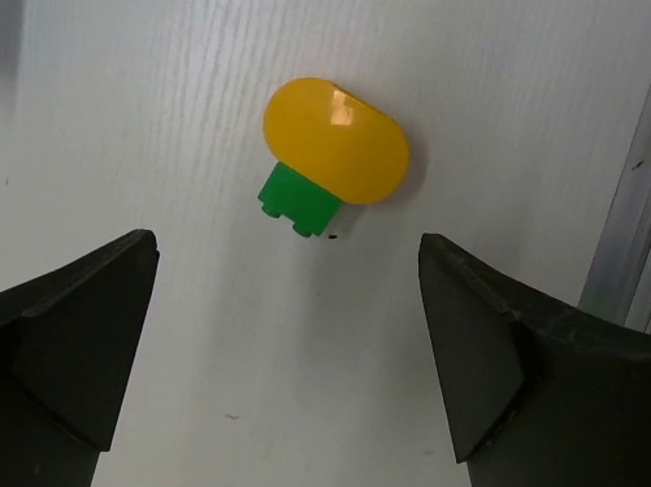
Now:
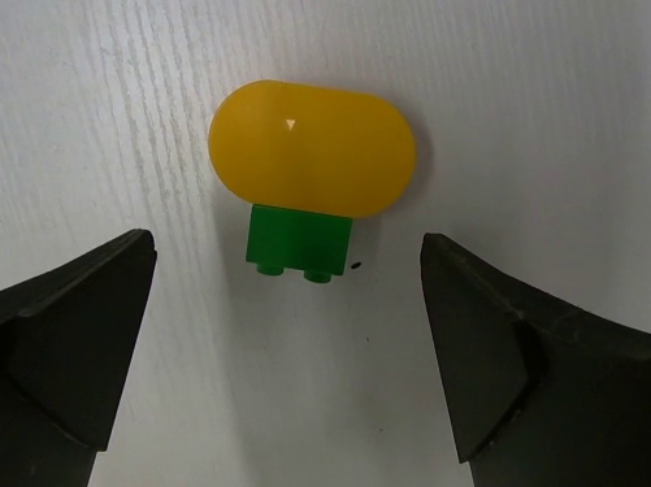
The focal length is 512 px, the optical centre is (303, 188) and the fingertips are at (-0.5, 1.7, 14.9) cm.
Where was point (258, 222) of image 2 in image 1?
[276, 174]
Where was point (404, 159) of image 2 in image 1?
[397, 173]
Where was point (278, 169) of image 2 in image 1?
[307, 144]
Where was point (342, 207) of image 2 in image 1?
[340, 190]
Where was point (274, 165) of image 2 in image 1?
[305, 140]
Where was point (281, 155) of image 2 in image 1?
[314, 136]
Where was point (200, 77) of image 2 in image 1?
[279, 54]
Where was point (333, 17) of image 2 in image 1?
[393, 51]
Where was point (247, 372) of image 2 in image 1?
[225, 278]
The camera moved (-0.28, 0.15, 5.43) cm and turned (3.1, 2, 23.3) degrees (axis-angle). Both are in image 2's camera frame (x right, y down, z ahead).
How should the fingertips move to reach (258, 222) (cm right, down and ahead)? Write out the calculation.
In image 1: (276, 174)
Lens distortion: small
With the camera's turn undone = (276, 174) rotated by (-3.1, -2, -23.3) degrees = (261, 216)
Disparity in y = 216 - 222 = -6 px, too small to triangulate
Depth by eye ≈ 16.4 cm
Right of the camera = (x - centre x) * depth / focal length = (258 - 303) * 16.4 / 512 = -1.4 cm
Down from the camera = (y - centre y) * depth / focal length = (222 - 188) * 16.4 / 512 = 1.1 cm
From the fingertips = (right, down, depth) - fingertips = (-1.4, 1.1, 16.4) - (-0.5, 1.7, 14.9) = (-0.9, -0.6, 1.5) cm
Between the fingers? maybe
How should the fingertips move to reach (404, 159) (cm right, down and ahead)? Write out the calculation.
In image 1: (397, 173)
Lens distortion: small
With the camera's turn undone = (397, 173) rotated by (-3.1, -2, -23.3) degrees = (371, 168)
Disparity in x = 371 - 404 = -33 px
Pixels from centre = 371 - 303 = 68 px
Depth = (focal length * move right - pixels from centre * move ahead) / disparity = (512 * (-0.28) - 68 * 5.43) / (-33) = (-143.36 - 369.24) / (-33) = -512.6 / (-33) = 15.5 cm
Right of the camera = (x - centre x) * depth / focal length = (404 - 303) * 15.5 / 512 = 3.1 cm
Down from the camera = (y - centre y) * depth / focal length = (159 - 188) * 15.5 / 512 = -0.9 cm
From the fingertips = (right, down, depth) - fingertips = (3.1, -0.9, 15.5) - (-0.5, 1.7, 14.9) = (3.6, -2.6, 0.6) cm
Between the fingers? no
